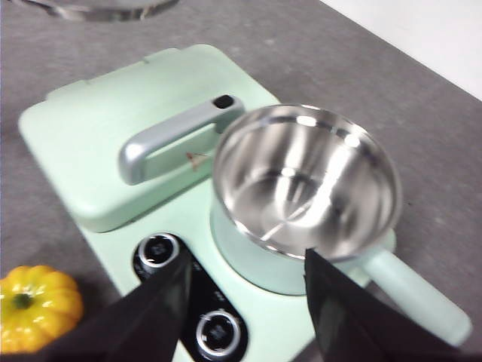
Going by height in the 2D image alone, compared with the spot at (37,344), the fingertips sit higher.
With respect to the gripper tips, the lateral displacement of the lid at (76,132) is 17.3 cm to the left.
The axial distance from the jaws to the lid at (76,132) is 23.6 cm.
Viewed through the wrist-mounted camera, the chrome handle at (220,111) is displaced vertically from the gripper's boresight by 1.5 cm up.
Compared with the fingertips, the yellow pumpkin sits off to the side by 17.3 cm to the left.
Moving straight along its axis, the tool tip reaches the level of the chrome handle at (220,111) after 23.0 cm.
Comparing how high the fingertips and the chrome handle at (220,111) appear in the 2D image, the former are lower.
